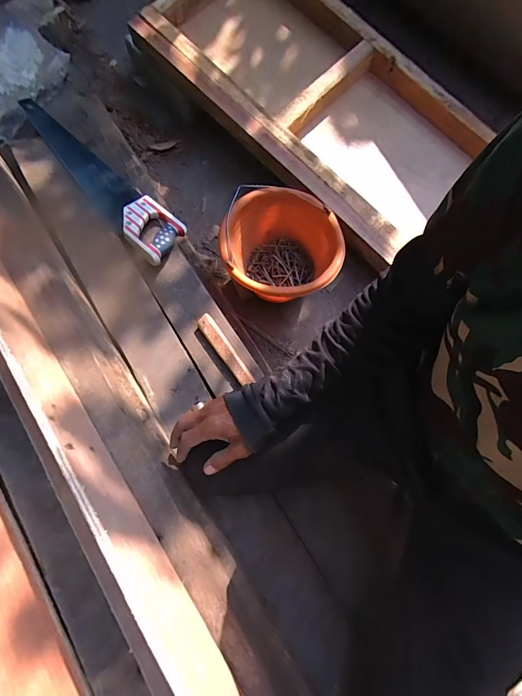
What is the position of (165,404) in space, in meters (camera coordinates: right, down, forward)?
(-0.170, 0.101, 0.633)

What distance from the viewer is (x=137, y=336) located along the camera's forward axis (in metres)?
0.682

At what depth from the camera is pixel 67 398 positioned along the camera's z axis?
1.640 feet

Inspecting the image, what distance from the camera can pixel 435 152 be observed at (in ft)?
2.841

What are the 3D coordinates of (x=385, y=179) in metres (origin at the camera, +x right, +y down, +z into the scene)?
(0.349, -0.470, 0.999)

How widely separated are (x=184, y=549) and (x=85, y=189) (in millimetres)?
731

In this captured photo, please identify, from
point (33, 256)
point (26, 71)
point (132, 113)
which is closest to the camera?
point (33, 256)

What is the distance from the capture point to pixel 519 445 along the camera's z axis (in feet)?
0.906

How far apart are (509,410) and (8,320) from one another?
23.15 inches

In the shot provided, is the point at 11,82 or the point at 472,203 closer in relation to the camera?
the point at 472,203

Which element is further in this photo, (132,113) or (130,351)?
(132,113)

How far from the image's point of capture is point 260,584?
0.526 meters

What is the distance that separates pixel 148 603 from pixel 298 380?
0.289m

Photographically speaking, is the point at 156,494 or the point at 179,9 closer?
the point at 156,494

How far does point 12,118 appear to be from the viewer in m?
0.882

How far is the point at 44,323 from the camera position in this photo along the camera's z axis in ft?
1.840

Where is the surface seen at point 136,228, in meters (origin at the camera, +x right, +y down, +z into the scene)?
(-0.263, -0.254, 0.756)

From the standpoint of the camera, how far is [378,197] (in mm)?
1056

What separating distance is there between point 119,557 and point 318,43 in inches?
48.37

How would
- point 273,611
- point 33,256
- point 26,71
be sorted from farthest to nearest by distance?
point 26,71, point 33,256, point 273,611

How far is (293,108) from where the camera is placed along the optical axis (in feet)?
2.817

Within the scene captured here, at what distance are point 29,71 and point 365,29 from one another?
849mm

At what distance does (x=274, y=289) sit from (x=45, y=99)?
30.82 inches
